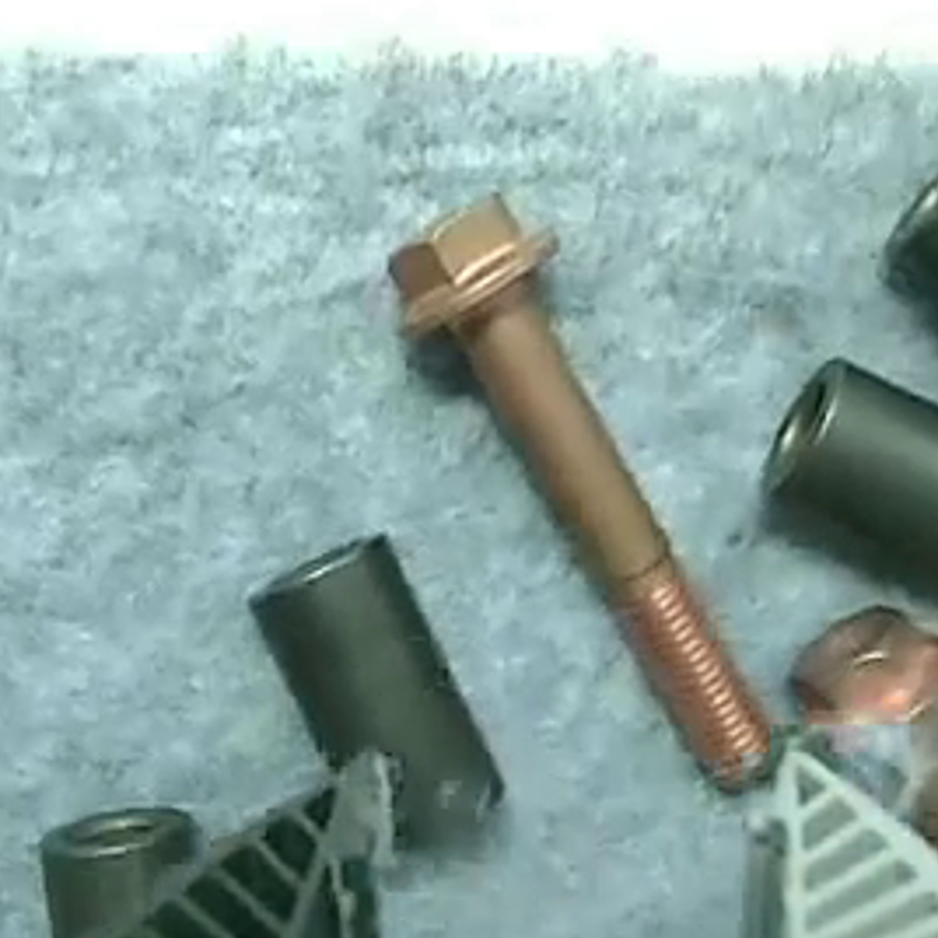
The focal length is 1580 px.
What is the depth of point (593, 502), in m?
0.178
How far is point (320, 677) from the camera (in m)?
0.175
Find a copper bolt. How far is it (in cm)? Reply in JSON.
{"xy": [470, 271], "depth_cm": 16.8}
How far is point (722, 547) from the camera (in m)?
0.188
